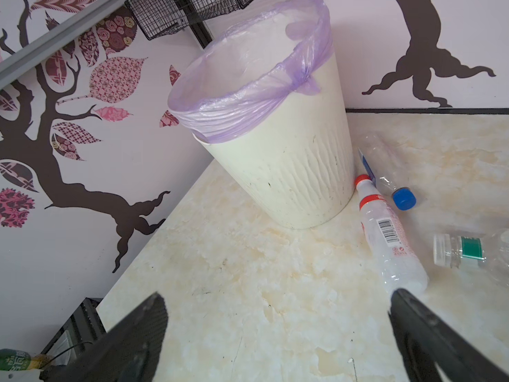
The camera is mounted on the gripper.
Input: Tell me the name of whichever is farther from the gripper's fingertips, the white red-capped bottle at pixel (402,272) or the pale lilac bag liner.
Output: the white red-capped bottle
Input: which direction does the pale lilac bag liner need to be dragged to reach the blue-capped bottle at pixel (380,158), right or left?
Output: right
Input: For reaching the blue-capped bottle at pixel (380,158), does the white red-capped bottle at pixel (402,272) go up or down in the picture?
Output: up
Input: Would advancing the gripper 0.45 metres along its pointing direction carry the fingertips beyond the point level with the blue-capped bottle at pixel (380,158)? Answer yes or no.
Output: yes
